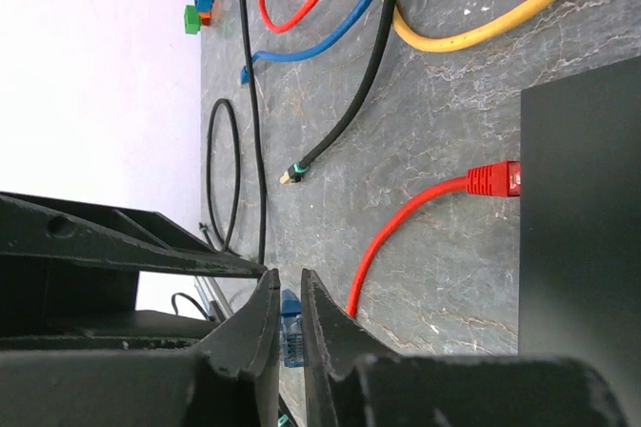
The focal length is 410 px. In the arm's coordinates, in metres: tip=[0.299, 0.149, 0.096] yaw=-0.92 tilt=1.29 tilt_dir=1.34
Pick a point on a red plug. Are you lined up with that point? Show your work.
Red plug: at (492, 180)
Going straight down, the gripper lands at: (478, 262)
Offset right in the image ~ 0.022 m
Offset up in the image ~ 0.034 m
Image right, in the arm's axes = (cos(yaw), sin(yaw)) = (cos(-0.92), sin(-0.92)) = (0.606, -0.796)
Image up, in the arm's axes = (-sin(yaw), cos(yaw)) = (0.796, 0.606)
Move = offset right * image right + offset up * image up = 0.022 * (0.606, -0.796) + 0.034 * (0.796, 0.606) = (0.040, 0.003) m
New position = tip + move = (0.299, 0.149) + (0.040, 0.003) = (0.339, 0.152) m
Length of the move = sqrt(0.040**2 + 0.003**2) = 0.040 m
Lined up (within 0.02 m)? 0.040 >= 0.02, so no
